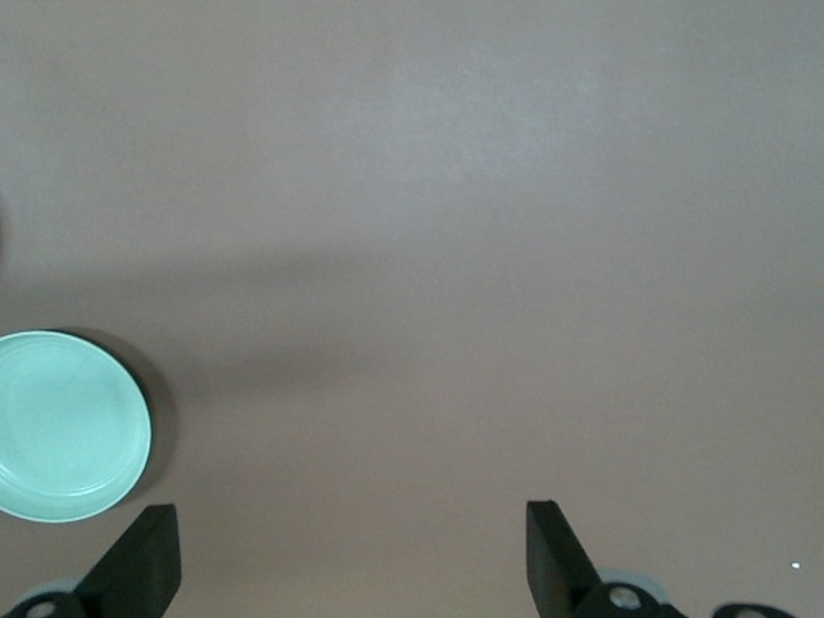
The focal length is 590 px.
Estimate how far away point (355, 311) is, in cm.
58.7
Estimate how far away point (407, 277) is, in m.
0.582
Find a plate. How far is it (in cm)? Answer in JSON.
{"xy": [45, 415], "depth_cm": 58.5}
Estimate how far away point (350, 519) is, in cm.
62.8
